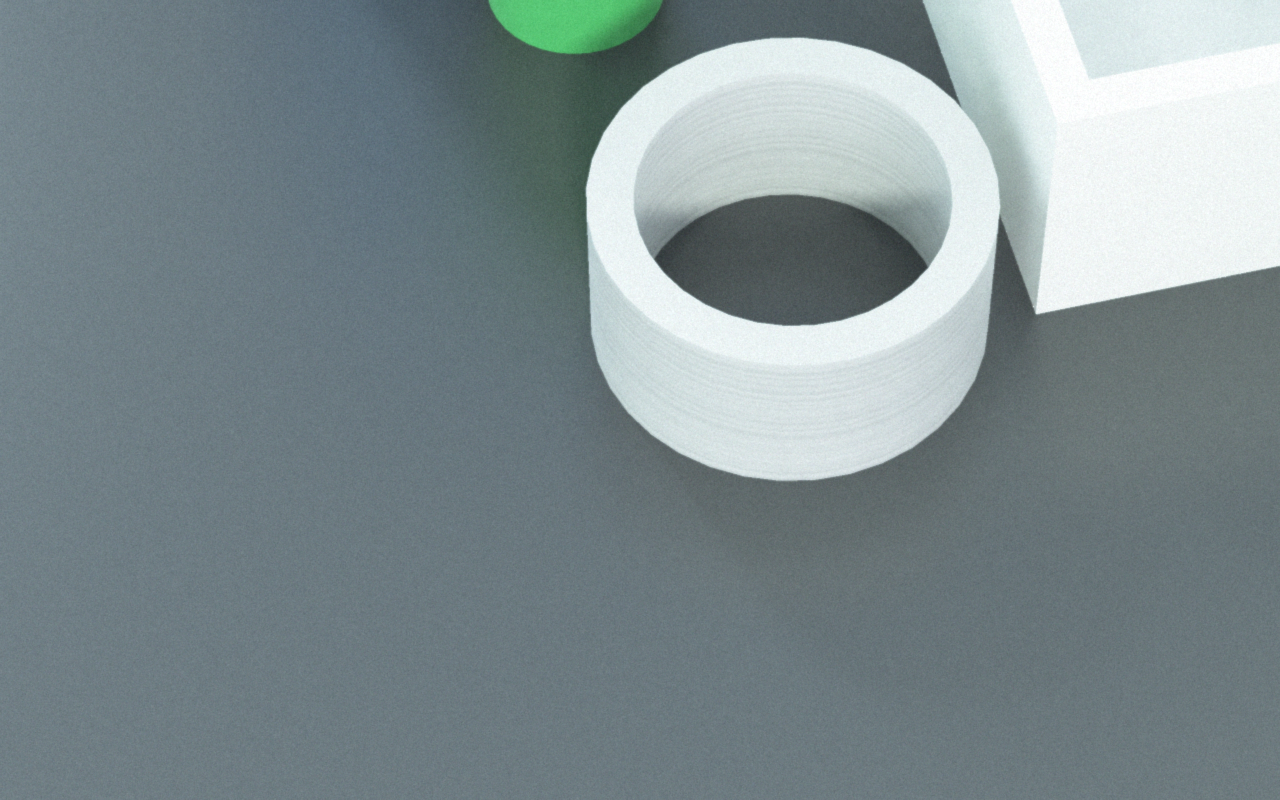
- i need the depth for point [648, 22]
(in mm) A rough figure will do. Answer in JSON.
- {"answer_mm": 1051}
- i need the depth for point [635, 291]
(in mm) A rough figure will do. Answer in JSON.
- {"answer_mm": 943}
- i need the depth for point [1005, 240]
(in mm) A rough figure will do. Answer in JSON.
- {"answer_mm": 1010}
- i need the depth for point [250, 447]
(in mm) A rough figure will do. Answer in JSON.
- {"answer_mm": 977}
- i need the depth for point [621, 251]
(in mm) A rough figure will do. Answer in JSON.
- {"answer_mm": 950}
- i need the depth for point [799, 46]
(in mm) A rough figure will do. Answer in JSON.
- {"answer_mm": 985}
- Distance from camera to point [233, 89]: does it exceed 700 mm? Answer in JSON.
- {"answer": true}
- What is the direct line distance between point [648, 22] and point [250, 447]? (in mm) A rough figure will do. Answer in JSON.
- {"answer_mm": 164}
